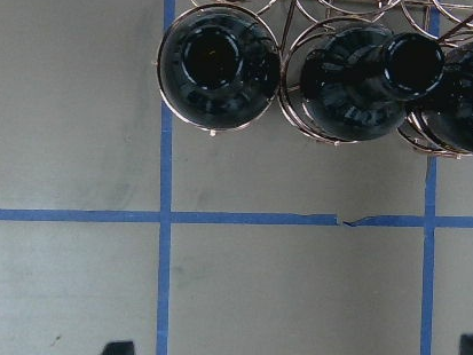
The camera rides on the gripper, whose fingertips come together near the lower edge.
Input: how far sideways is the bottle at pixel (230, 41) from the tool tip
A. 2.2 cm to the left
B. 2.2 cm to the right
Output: A
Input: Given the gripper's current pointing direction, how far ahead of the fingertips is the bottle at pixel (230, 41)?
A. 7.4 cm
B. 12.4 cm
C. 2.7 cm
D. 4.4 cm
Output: A
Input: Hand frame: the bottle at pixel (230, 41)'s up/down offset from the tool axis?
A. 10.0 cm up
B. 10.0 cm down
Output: A
